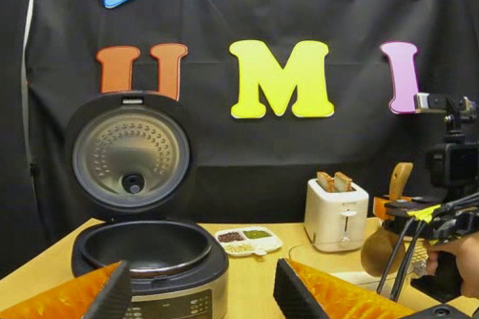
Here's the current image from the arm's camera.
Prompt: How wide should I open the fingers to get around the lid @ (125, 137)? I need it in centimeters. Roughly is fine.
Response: Around 20 centimetres

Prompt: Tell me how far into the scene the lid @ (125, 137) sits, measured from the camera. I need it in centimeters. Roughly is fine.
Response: Around 47 centimetres

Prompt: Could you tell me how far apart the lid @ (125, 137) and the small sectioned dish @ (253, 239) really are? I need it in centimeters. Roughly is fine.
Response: Around 44 centimetres

